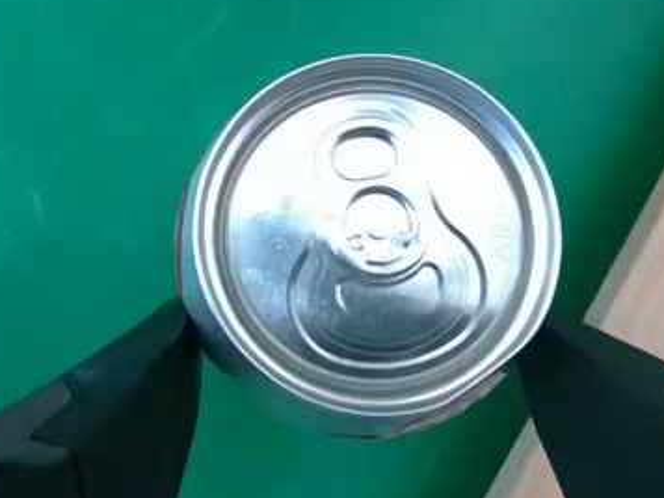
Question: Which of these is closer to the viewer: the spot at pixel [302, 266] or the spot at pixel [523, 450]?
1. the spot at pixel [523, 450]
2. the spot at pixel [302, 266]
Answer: 2

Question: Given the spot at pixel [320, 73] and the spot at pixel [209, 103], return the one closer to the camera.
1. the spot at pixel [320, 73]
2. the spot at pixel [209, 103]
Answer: 1

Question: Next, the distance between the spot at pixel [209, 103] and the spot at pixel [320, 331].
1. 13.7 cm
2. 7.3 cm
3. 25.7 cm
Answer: 1

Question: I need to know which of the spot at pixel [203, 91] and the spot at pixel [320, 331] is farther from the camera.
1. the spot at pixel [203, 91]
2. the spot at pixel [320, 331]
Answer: 1

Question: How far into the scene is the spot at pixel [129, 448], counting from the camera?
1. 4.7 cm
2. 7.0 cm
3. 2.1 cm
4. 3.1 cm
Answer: 2

